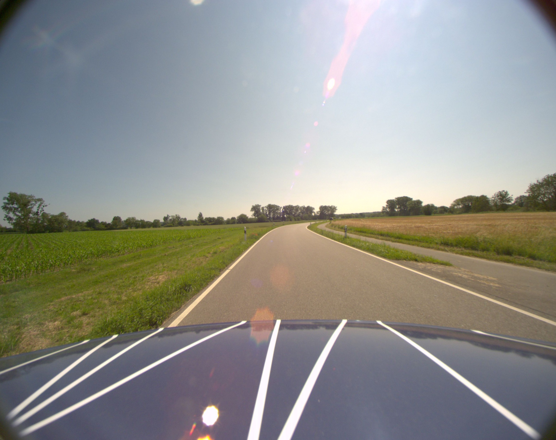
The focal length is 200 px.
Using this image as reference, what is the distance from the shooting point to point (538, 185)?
77.9m

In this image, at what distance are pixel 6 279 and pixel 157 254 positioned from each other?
6660mm

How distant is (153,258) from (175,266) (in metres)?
3.97

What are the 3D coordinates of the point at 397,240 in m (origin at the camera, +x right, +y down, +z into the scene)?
(8.66, 1.34, 14.32)

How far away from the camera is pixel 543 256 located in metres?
6.92

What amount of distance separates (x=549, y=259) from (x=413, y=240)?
6454 millimetres

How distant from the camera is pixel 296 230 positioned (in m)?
27.7

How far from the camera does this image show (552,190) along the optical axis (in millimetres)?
70685

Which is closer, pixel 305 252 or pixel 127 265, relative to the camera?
pixel 305 252

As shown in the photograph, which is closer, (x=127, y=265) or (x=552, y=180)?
(x=127, y=265)

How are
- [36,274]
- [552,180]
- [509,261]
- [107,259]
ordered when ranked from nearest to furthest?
[509,261] → [36,274] → [107,259] → [552,180]

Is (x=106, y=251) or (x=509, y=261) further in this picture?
(x=106, y=251)

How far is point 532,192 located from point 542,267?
397 ft

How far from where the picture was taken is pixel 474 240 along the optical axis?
9250mm

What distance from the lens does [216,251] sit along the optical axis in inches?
578

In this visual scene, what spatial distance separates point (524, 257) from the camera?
7.23 metres

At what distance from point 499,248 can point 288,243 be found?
33.2 feet

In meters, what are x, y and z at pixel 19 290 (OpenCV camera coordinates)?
(-9.76, 2.56, 7.35)

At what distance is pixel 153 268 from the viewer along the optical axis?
1024 centimetres

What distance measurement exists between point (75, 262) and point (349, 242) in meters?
18.0

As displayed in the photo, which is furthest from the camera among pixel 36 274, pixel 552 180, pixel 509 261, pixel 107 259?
pixel 552 180

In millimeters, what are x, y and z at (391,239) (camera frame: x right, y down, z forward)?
(8776, 1320, 15297)

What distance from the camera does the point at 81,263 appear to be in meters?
11.9
